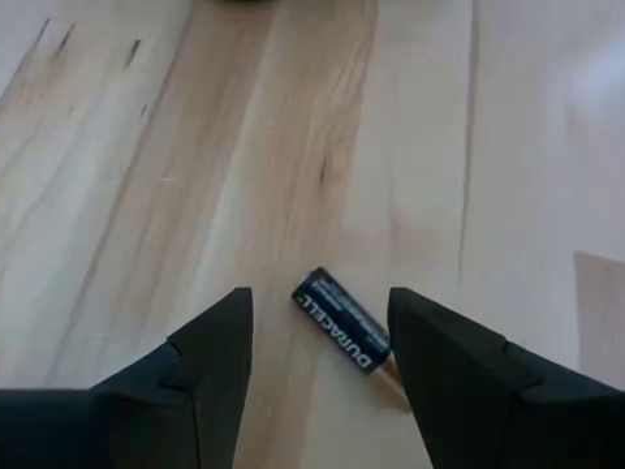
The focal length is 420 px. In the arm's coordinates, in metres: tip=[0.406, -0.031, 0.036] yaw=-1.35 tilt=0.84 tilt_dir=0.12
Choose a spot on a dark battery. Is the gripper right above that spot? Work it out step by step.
Dark battery: at (323, 298)
Going straight down, the gripper lands at: (304, 336)
Error right in the picture ≈ 0.004 m
Error up in the picture ≈ 0.009 m
Picture right, in the arm's axes = (cos(yaw), sin(yaw)) = (cos(-1.35), sin(-1.35)) = (0.219, -0.976)
Picture up, in the arm's axes = (-sin(yaw), cos(yaw)) = (0.976, 0.219)
Move = error right × picture right + error up × picture up = 0.004 × (0.219, -0.976) + 0.009 × (0.976, 0.219) = (0.010, -0.002) m
Target = tip + move = (0.406, -0.031) + (0.010, -0.002) = (0.416, -0.033) m
Length of the move = √(0.010² + (-0.002)²) = 0.010 m
Lined up (within 0.02 m)? 0.010 < 0.02, so yes
